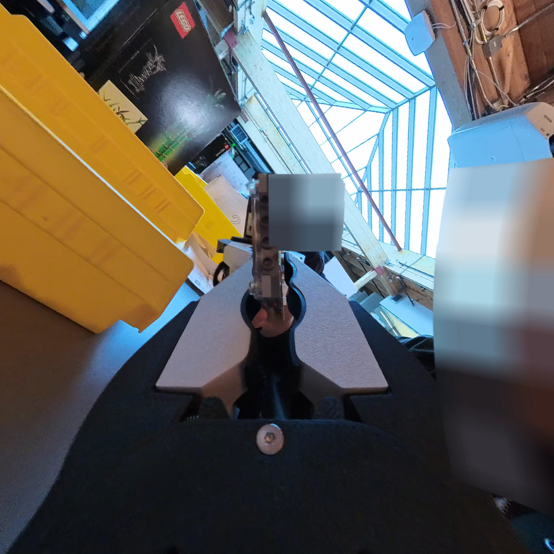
> Hey, which is nearer the camera, the spot at (553, 98) or the spot at (56, 161)?
Going with the spot at (56, 161).
> Check: the black box near (167, 78) nearer than 100 mm to camera?
No.
> I'd like the distance from the camera to the spot at (89, 193). Give it in millimeters.
It's about 133 mm away.
> Judging from the image, how far is the spot at (56, 161) from the black box near (167, 78) in millimeters?
Roughly 308 mm in a straight line.
> How much distance separates the camera from the spot at (504, 112) in millimeters?
The depth is 1684 mm.
> Which is nearer to us in this shot, the spot at (37, 241) or the spot at (14, 104)?
The spot at (14, 104), it seems.
> camera to the spot at (63, 378) distance pls
Give it in millimeters.
Approximately 145 mm.
